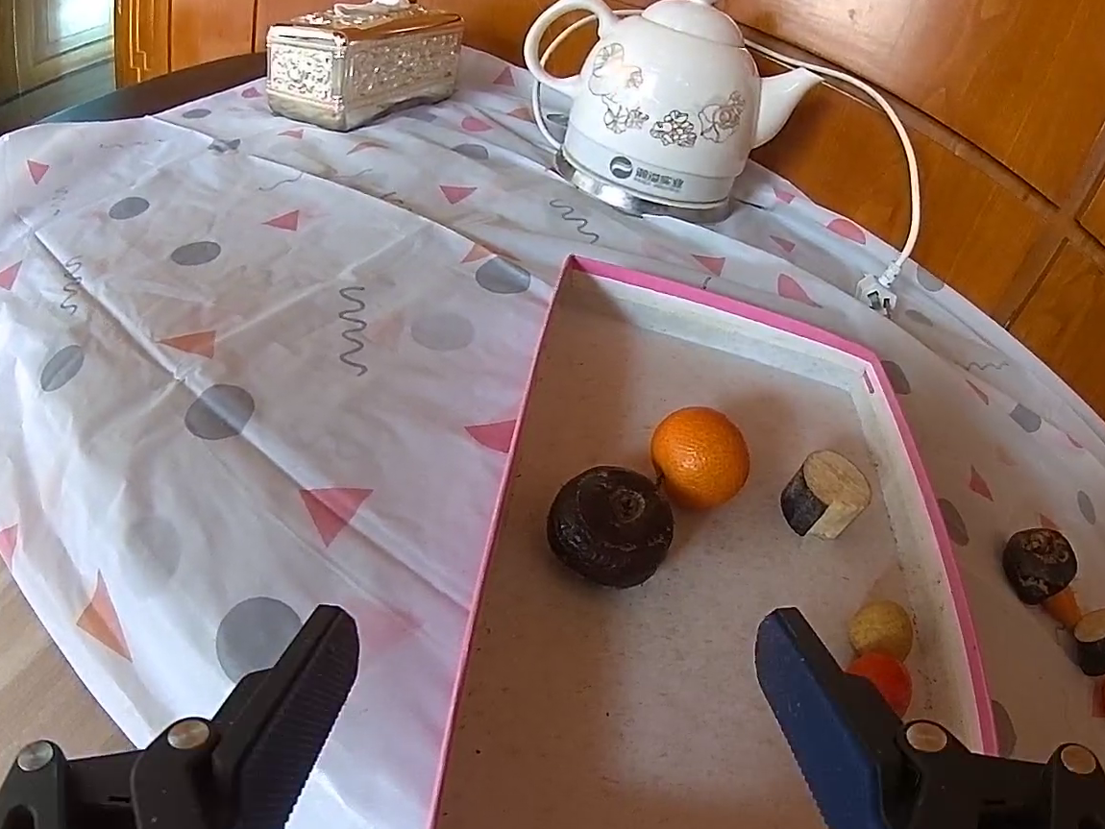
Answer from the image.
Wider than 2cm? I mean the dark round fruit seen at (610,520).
yes
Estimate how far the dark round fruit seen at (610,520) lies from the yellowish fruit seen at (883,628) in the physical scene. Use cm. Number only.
11.1
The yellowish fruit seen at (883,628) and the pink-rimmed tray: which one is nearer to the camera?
pink-rimmed tray
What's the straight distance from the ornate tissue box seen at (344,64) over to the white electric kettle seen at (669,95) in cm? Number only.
26.8
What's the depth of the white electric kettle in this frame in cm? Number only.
35.4
